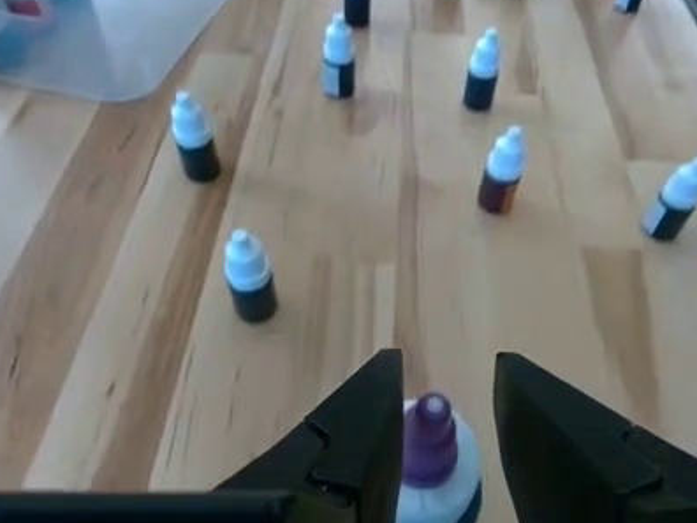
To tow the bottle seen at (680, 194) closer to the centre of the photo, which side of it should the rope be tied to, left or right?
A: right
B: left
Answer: B: left
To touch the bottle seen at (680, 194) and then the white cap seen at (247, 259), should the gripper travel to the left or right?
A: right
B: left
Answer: B: left
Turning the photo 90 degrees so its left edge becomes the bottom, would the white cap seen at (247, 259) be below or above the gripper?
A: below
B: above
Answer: A: below
